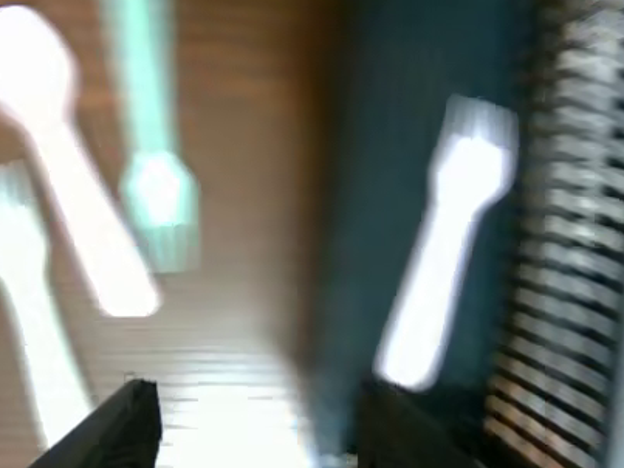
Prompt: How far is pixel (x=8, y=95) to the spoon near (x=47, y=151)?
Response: About 0.033 m

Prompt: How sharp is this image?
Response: The image is quite blurry, with soft edges on everything in view.

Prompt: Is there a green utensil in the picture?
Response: Yes, there is.

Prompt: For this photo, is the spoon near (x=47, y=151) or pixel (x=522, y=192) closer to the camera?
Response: The spoon near (x=47, y=151)

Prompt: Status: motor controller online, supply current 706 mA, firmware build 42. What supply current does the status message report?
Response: The reported supply current is 706 mA.

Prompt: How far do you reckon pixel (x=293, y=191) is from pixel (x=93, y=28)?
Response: About 0.129 m

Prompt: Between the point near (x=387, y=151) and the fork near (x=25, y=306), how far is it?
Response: About 0.206 m

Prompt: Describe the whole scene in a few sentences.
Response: Several pale utensils, including a pinkish-white spoon and a green fork, lie on a brown surface on the left. A white fork rests on a dark strip to the right, beside something with a ridged or woven-looking pattern. Dark gripper fingers show at the bottom edge.

